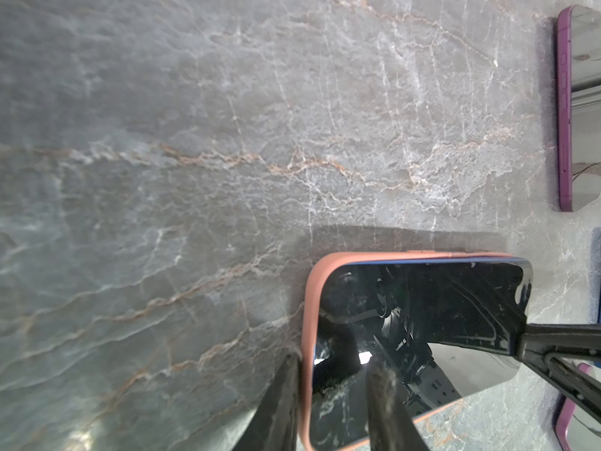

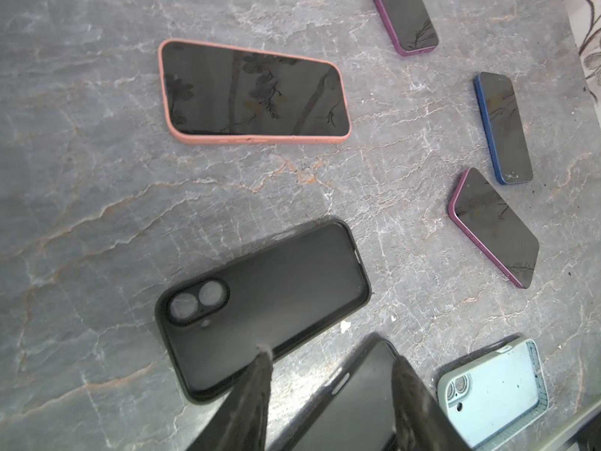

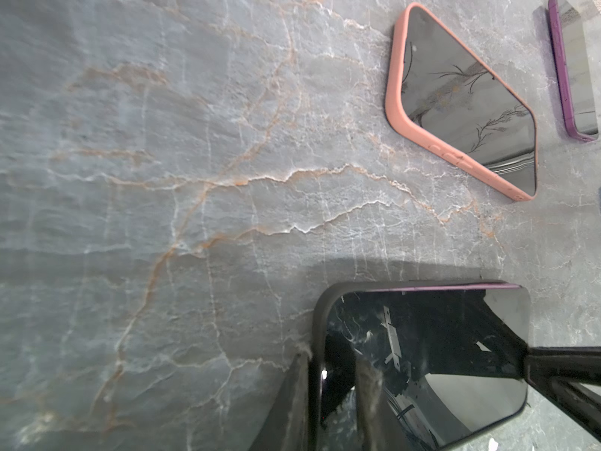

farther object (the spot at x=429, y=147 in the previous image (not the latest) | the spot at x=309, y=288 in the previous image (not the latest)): the spot at x=429, y=147 in the previous image (not the latest)
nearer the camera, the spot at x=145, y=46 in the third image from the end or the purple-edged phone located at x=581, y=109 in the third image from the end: the spot at x=145, y=46 in the third image from the end
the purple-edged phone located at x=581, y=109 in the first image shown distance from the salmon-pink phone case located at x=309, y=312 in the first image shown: 26.4 centimetres
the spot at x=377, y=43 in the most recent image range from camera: 13.5 centimetres
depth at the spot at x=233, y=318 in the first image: 9.0 centimetres
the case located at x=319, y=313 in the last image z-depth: 9.9 centimetres
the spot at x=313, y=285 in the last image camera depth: 10.7 centimetres
